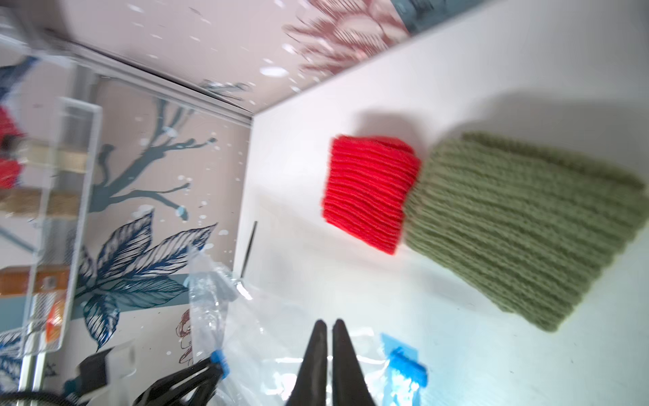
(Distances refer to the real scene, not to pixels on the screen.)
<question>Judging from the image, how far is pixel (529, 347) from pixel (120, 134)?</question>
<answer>Estimated: 79.4 cm.</answer>
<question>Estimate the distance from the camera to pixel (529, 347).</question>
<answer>Roughly 17.5 cm.</answer>
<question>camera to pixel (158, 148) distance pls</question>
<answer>Its depth is about 59.8 cm.</answer>
